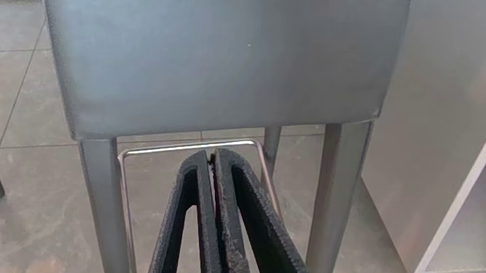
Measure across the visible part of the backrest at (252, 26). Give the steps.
True span ≈ 36.5 cm
Endpoints: (50, 26), (404, 26)
Span in pixels = 404 − 50 = 354 px
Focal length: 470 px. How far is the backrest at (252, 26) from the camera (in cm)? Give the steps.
Depth = focal length × true span / span in pixels = 470 × 36.5 / 354 = 48.5 cm
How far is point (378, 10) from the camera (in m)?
0.474
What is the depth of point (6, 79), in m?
1.691
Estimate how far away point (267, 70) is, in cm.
51.2
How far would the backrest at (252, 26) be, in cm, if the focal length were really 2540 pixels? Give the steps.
Depth = focal length × true span / span in pixels = 2540 × 36.5 / 354 = 261.9 cm
